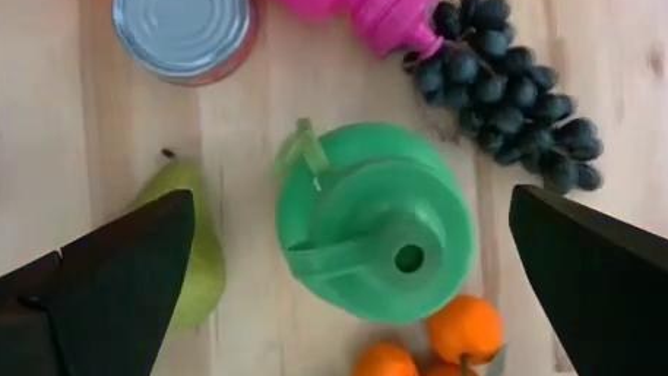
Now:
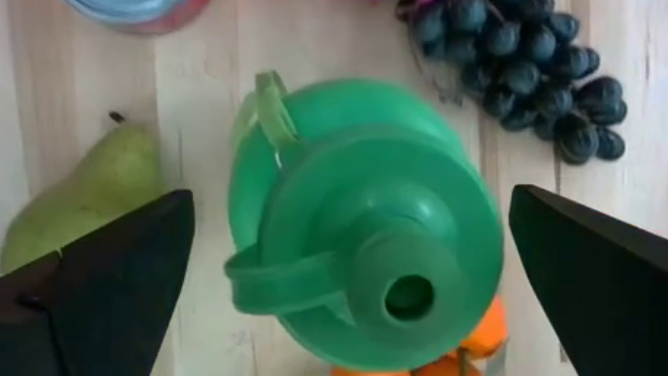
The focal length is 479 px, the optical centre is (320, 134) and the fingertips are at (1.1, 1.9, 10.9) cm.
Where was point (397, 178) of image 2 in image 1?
[403, 193]
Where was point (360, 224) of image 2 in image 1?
[376, 222]
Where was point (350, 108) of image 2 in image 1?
[368, 145]
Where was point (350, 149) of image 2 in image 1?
[368, 173]
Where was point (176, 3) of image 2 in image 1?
[220, 61]
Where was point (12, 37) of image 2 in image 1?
[83, 86]
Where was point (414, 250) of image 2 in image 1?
[411, 228]
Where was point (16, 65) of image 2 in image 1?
[86, 110]
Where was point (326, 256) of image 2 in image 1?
[353, 242]
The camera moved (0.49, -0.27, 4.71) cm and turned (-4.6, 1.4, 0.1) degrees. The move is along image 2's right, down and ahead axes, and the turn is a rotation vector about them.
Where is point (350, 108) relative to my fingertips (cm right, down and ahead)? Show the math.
In image 1: (368, 145)
Lens distortion: small
With the camera's turn undone = (368, 145) rotated by (4.6, -1.4, -0.1) degrees = (356, 106)
Disparity in x = 356 − 350 = 6 px, too small to triangulate
Depth by eye ≈ 14.6 cm
Right of the camera = (x − centre x) × depth ÷ focal length = (350 − 320) × 14.6 ÷ 479 = 0.9 cm
Down from the camera = (y − centre y) × depth ÷ focal length = (108 − 134) × 14.6 ÷ 479 = -0.8 cm
From the fingertips = (right, down, depth) − fingertips = (0.9, -0.8, 14.6) − (1.1, 1.9, 10.9) = (-0.2, -2.7, 3.7) cm
Between the fingers? no
